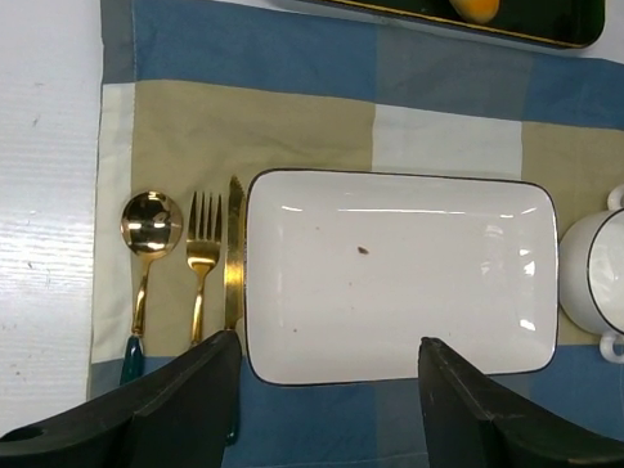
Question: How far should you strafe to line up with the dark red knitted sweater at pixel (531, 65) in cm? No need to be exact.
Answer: I don't see a dark red knitted sweater.

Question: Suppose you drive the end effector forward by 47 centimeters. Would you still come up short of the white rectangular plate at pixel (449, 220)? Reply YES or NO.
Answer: NO.

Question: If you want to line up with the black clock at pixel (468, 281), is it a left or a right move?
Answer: I can't find the black clock in this picture.

